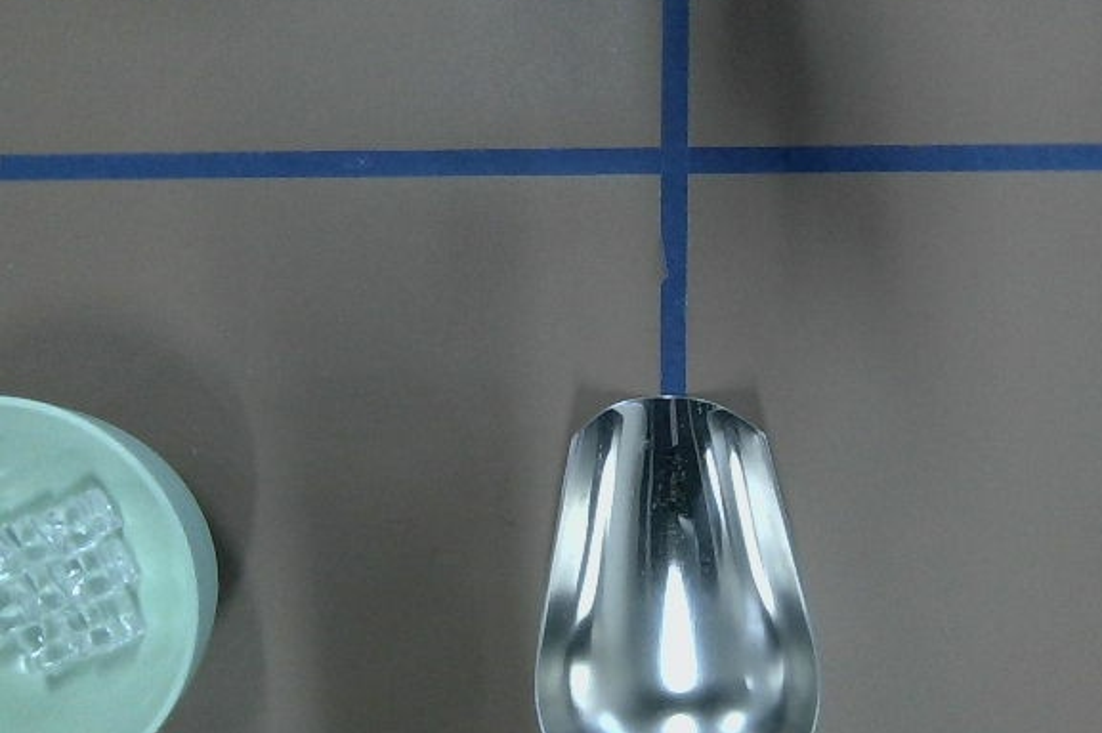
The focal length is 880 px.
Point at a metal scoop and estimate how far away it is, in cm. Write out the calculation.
Location: (677, 670)
Edge pixels: (543, 627), (810, 627)
Apparent span = 810 - 543 = 267 px
Real span ≈ 9.7 cm
Distance from the camera = focal length × real span / apparent span = 880 × 9.7 / 267 = 32.0 cm
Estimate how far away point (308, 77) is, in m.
0.335
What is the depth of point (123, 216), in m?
0.340
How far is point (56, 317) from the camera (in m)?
0.343
